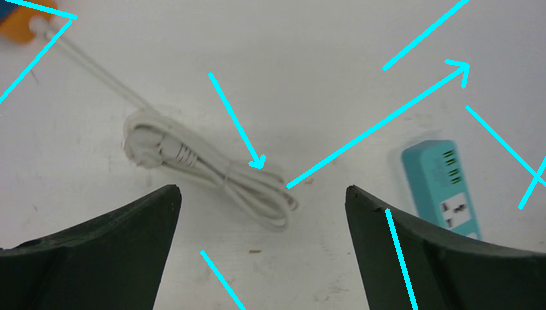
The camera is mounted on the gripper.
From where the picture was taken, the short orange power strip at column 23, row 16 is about 222 mm away.
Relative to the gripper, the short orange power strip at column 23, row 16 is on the left.
